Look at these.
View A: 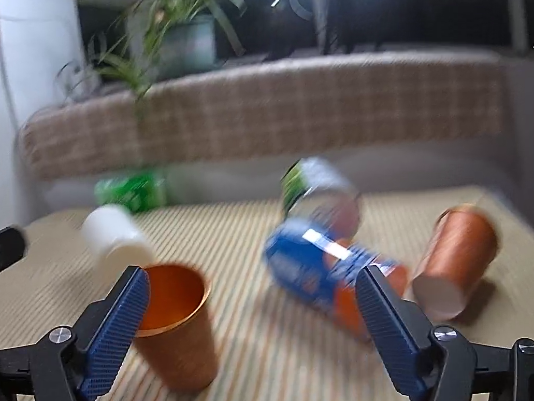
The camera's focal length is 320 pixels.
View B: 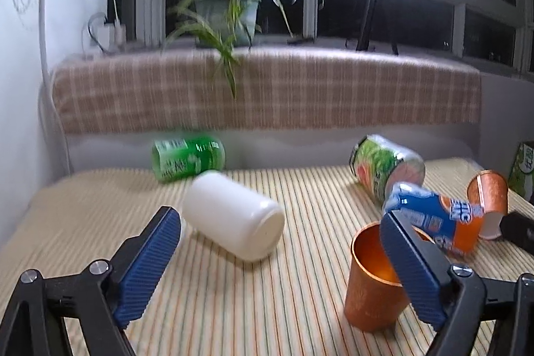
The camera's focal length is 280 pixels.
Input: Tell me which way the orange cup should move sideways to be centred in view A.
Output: right
